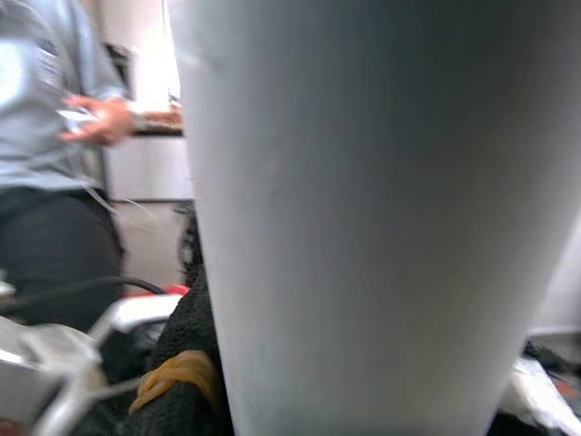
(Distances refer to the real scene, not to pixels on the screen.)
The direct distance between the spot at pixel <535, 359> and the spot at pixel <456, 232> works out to 5 centimetres.
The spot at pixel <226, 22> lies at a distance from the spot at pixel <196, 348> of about 6 centimetres.
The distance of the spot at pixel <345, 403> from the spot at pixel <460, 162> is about 4 centimetres.
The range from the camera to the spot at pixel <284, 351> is 6 centimetres.
